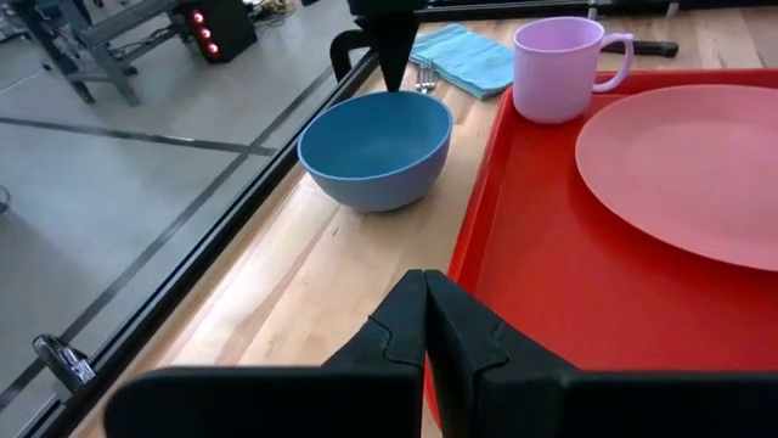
- To reach the pink mug, does the blue bowl seen at (373, 144) need to go left or right, judging by the image?
= right
- State which side of the image the tray seen at (625, 303) should be moved toward to align with the gripper.
= left
- Is the pink mug located up or down from the tray seen at (625, 303), as seen in the picture?
= up
- In this wrist-camera image, is the tray seen at (625, 303) closer to the camera than the blue bowl seen at (373, 144) or farther from it?
= closer
- Image-space vertical direction needed to move the blue bowl seen at (373, 144) onto the tray seen at (625, 303): up or down?
= down
